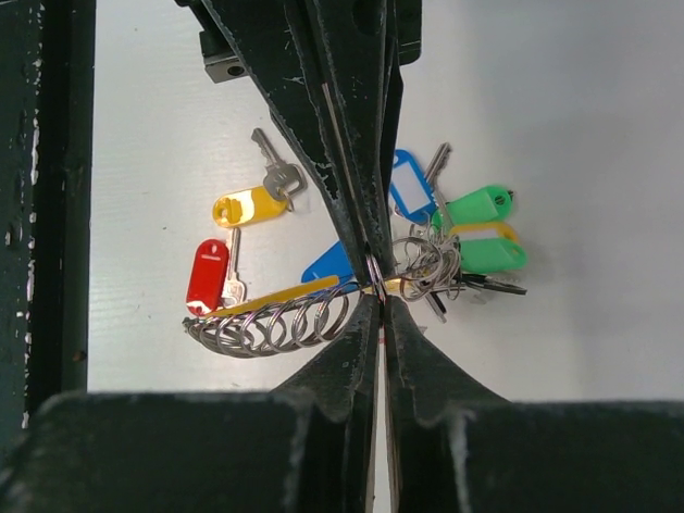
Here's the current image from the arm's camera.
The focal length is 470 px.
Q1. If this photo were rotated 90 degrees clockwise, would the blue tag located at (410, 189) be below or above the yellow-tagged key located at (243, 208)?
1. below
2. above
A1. 1.

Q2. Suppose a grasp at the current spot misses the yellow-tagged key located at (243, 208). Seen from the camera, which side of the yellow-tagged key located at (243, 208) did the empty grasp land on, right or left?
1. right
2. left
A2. 1.

